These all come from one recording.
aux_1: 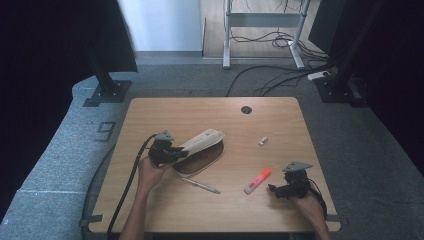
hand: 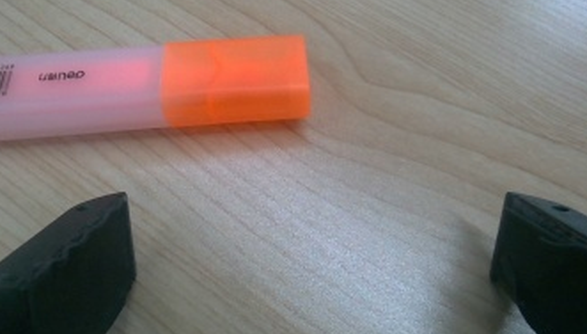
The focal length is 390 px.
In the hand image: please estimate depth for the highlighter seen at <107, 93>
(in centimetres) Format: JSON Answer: {"result_cm": 10.1}
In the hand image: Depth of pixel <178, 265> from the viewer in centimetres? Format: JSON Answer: {"result_cm": 9.7}
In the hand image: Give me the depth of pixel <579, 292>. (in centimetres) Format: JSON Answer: {"result_cm": 6.5}
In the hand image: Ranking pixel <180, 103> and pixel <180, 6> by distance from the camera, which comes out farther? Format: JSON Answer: {"result": "pixel <180, 6>"}
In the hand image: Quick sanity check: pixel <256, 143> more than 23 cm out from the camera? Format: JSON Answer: {"result": false}
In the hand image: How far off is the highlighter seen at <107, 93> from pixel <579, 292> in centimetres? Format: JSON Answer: {"result_cm": 11.1}
